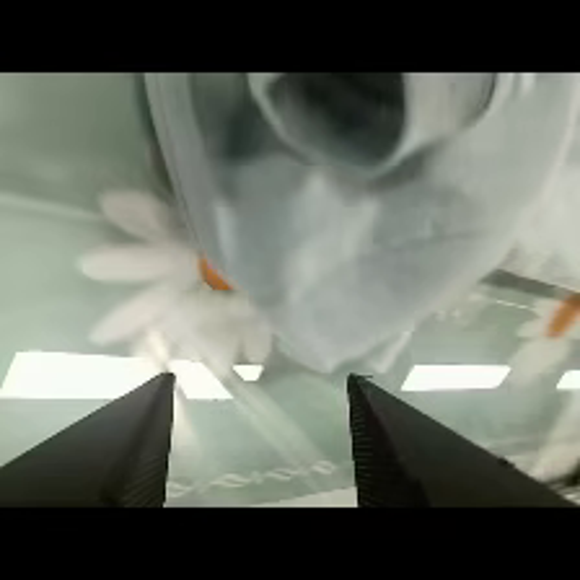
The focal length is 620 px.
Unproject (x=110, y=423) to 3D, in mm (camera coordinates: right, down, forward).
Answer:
(-24, 18, 92)

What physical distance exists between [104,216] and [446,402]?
27.7cm

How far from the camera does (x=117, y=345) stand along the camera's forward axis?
217 mm

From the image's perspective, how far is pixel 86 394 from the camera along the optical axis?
219 millimetres

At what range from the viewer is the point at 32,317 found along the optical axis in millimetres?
193

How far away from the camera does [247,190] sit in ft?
0.721

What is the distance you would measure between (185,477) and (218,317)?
8.1 centimetres

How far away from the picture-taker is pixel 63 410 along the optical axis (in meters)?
0.217

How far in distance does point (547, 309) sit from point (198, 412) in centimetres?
28.0

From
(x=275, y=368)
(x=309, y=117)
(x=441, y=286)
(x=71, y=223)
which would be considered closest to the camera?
(x=71, y=223)

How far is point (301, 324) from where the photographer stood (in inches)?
10.71

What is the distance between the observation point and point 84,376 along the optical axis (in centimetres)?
21.5

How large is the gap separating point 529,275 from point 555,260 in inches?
1.02

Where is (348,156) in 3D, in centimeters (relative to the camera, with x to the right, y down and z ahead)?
(3.0, -5.6, 24.3)

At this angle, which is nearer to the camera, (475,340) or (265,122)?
(265,122)

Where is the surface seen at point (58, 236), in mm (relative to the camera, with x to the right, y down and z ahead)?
(-63, -19, 186)

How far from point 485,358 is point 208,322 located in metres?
0.233

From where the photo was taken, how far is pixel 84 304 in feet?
0.661

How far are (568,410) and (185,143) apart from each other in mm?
489

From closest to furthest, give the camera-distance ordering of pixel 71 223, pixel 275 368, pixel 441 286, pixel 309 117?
pixel 71 223, pixel 309 117, pixel 275 368, pixel 441 286

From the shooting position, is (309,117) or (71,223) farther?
(309,117)

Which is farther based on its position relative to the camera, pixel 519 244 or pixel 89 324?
pixel 519 244

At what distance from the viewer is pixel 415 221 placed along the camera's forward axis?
288 millimetres
